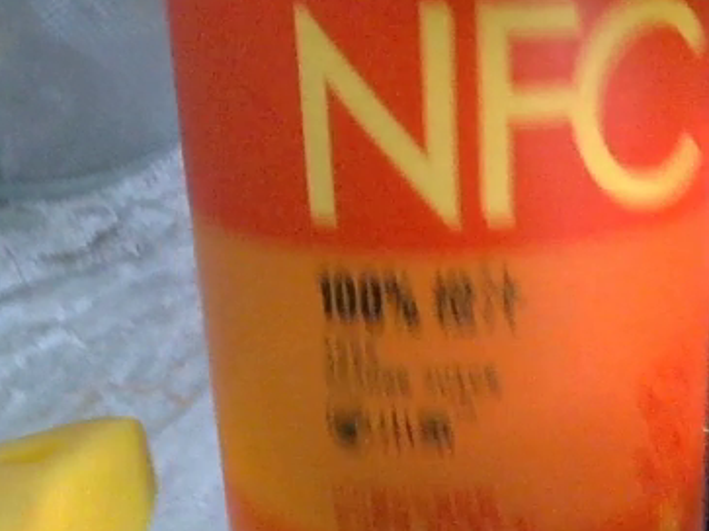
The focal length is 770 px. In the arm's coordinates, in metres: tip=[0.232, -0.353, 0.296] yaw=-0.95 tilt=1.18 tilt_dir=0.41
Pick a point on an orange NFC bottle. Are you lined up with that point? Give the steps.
Orange NFC bottle: pixel (438, 289)
Spot straight below the gripper: below the picture
Offset right in the picture ≈ -0.020 m
Offset up in the picture ≈ 0.002 m
Picture right, in the arm's axes = (cos(yaw), sin(yaw)) = (cos(-0.95), sin(-0.95)) = (0.582, -0.813)
Picture up, in the arm's axes = (-sin(yaw), cos(yaw)) = (0.813, 0.582)
Move = offset right × picture right + offset up × picture up = -0.020 × (0.582, -0.813) + 0.002 × (0.813, 0.582) = (-0.010, 0.017) m
Goal = tip + move = (0.232, -0.353) + (-0.010, 0.017) = (0.222, -0.336) m
Length of the move = √((-0.010)² + 0.017²) = 0.01972 m
Lined up (within 0.02 m)? 0.01972 < 0.02, so yes
